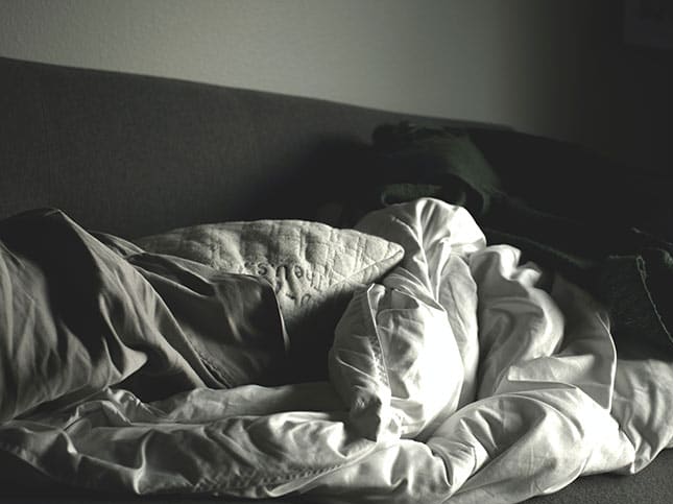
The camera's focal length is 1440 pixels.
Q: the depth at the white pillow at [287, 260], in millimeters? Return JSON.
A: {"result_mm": 2268}
